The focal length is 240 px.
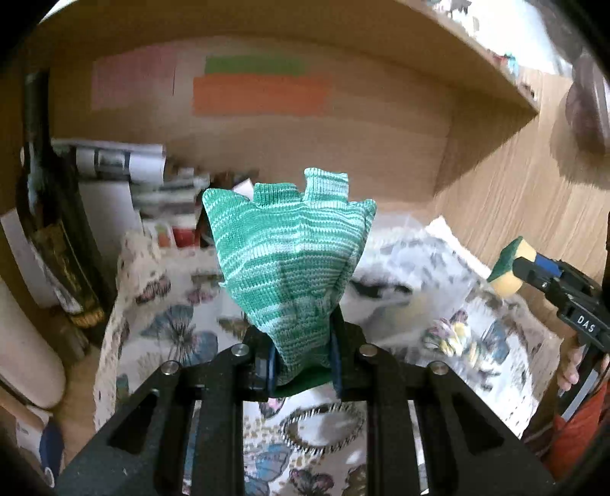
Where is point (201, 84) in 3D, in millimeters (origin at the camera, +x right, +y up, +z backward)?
(-148, 231, -250)

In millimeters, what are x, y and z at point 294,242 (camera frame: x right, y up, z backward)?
(-4, 2, -86)

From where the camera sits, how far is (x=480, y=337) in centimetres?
22.6

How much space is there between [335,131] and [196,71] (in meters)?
0.246

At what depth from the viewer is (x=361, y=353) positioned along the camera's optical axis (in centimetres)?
7.5

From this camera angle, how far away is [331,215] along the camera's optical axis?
98mm

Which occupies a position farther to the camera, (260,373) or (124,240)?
(124,240)

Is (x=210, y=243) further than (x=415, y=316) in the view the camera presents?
Yes

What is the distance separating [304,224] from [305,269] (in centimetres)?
1.7

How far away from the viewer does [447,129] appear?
1.361ft

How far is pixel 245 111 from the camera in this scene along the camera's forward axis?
0.981ft

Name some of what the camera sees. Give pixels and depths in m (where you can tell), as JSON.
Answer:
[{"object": "dark bottle", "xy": [53, 213]}, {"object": "butterfly-print cloth", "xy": [178, 336], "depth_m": 0.209}]

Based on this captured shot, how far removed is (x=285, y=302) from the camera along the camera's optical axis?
0.080m

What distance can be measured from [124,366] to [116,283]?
9.7 cm

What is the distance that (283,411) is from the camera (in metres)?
0.166

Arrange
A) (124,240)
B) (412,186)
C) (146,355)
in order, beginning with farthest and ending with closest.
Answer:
(412,186), (124,240), (146,355)

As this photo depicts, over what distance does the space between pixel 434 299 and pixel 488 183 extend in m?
0.320

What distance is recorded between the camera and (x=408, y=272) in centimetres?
34.8
